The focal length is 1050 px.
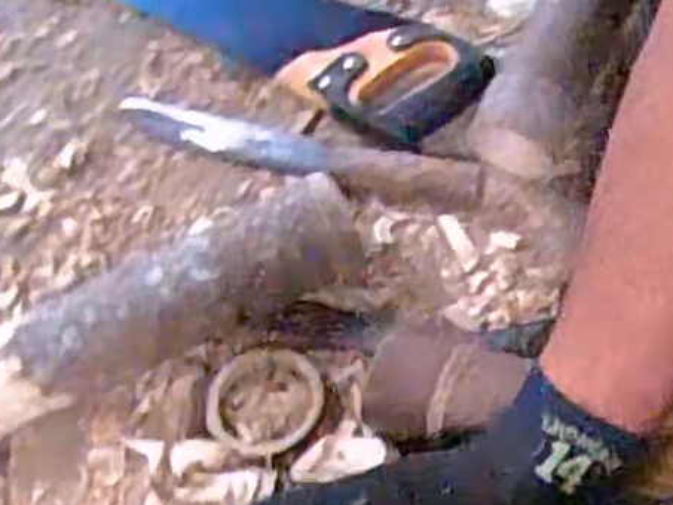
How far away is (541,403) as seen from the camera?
1.815 feet

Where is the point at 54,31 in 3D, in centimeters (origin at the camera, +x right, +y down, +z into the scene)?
(-23.3, -18.2, 92.6)

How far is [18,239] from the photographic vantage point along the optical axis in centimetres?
82.8

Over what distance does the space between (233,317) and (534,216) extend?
23.2cm

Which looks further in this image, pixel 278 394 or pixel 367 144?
pixel 367 144

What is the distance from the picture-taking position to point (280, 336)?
0.716 m

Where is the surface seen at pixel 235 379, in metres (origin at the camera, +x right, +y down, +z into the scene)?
(-0.068, 0.087, 0.716)

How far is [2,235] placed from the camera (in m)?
0.832

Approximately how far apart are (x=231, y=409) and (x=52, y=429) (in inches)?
4.76

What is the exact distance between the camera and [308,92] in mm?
843

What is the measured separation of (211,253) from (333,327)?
95mm

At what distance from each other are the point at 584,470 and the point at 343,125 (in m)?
0.376

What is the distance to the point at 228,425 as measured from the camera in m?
0.707

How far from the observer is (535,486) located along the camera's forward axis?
549 mm

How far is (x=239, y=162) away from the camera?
0.841m

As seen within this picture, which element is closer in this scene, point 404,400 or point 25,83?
point 404,400

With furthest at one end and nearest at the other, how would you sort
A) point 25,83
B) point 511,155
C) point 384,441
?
point 25,83
point 511,155
point 384,441

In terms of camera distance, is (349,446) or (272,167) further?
(272,167)

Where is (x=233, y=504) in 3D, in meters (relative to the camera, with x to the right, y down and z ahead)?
(-0.065, 0.162, 0.672)

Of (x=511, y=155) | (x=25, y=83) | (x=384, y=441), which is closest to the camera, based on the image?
(x=384, y=441)

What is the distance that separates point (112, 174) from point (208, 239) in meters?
0.155

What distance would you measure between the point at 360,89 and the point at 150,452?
320mm

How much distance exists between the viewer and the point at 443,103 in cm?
81.1
